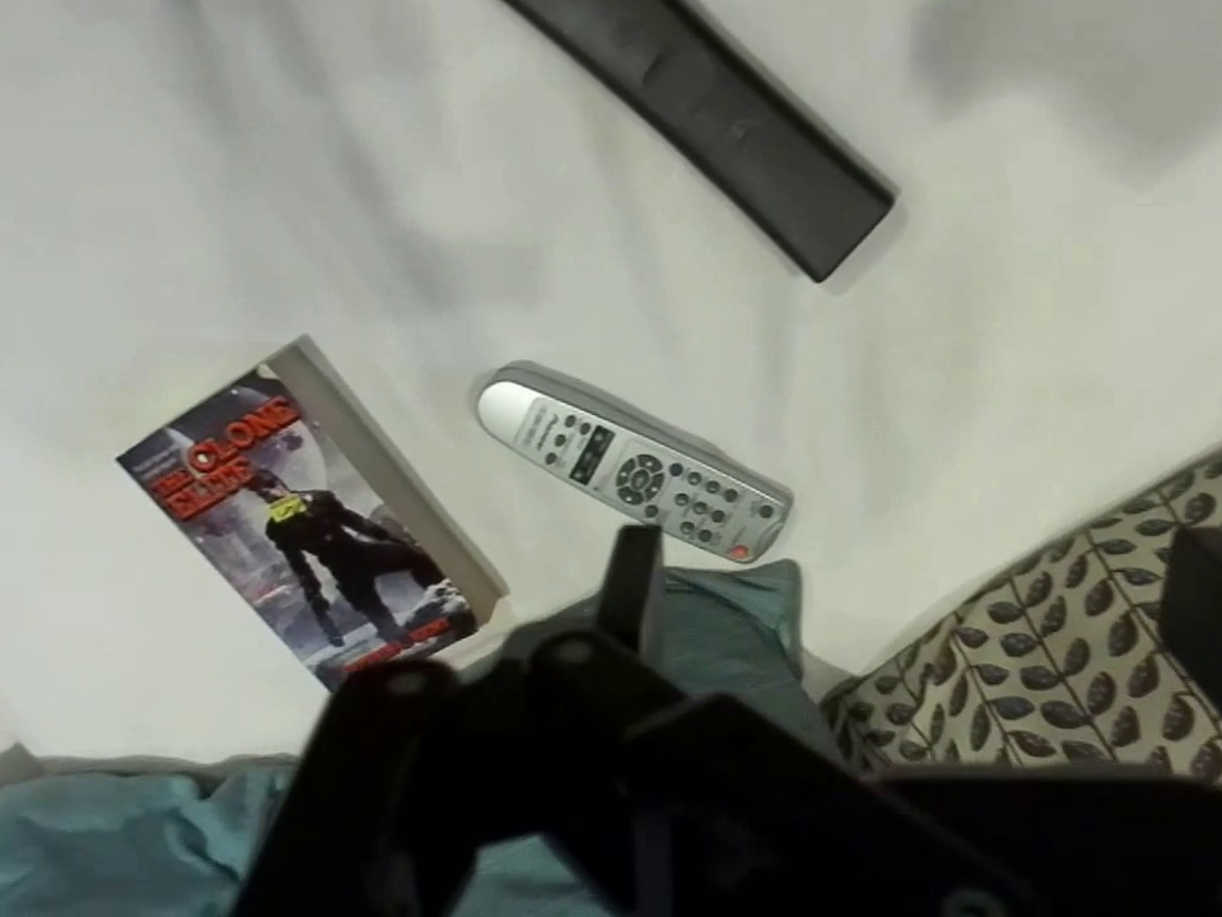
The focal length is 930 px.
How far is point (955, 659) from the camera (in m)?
0.49
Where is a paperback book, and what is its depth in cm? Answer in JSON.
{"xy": [308, 522], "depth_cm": 47.6}
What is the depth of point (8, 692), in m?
0.55
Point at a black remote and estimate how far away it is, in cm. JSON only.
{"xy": [728, 142], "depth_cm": 40.8}
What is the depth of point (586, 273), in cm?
45.0
